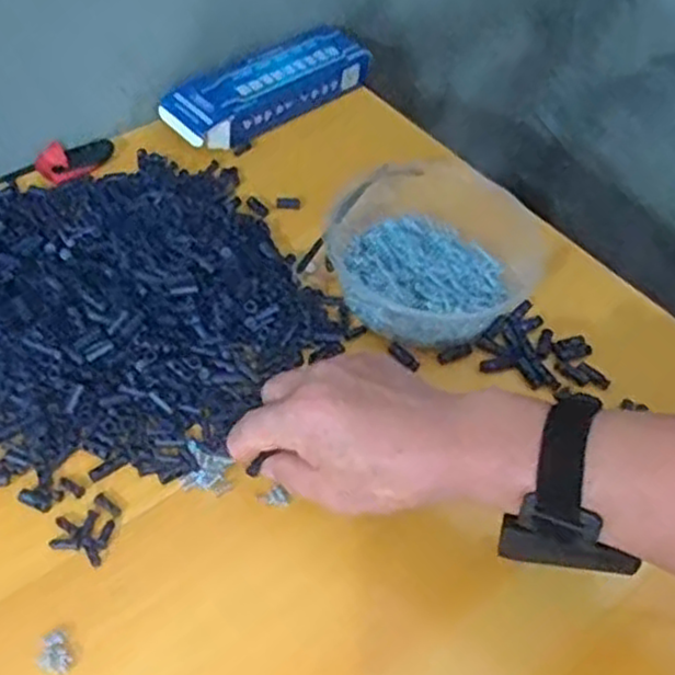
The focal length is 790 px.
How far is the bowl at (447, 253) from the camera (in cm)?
54.4
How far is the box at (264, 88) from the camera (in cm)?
64.4
